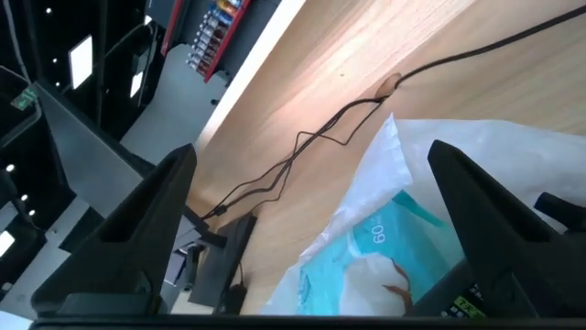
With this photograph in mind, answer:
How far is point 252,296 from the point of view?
0.42 meters

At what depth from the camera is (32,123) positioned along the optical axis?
329.4cm

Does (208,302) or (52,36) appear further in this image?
(52,36)

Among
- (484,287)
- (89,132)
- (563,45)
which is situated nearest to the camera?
(484,287)

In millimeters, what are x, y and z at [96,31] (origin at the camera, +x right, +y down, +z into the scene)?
(-2225, -1522, 3428)

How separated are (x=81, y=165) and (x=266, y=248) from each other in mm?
337

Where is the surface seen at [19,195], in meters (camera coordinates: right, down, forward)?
(-3.247, 0.358, 3.603)

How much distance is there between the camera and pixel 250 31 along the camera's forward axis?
196.9 centimetres

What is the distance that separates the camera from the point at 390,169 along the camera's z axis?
0.15 metres

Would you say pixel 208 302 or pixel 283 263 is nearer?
pixel 283 263

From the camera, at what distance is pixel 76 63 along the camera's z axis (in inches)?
131.90

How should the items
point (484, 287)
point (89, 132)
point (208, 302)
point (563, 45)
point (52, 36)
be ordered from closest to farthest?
point (484, 287) → point (563, 45) → point (89, 132) → point (208, 302) → point (52, 36)

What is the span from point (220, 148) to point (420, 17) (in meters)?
0.42

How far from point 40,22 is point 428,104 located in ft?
12.04

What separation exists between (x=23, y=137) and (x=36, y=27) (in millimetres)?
1255

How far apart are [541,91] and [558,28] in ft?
0.17

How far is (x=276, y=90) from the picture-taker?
473 millimetres

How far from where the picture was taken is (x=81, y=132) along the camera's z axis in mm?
385

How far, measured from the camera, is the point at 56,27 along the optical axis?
9.653 ft

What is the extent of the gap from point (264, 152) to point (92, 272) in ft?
1.80

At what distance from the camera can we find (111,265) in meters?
0.07

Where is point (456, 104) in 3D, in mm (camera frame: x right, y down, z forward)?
(146, -55, 269)

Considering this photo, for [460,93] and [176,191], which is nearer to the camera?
[176,191]
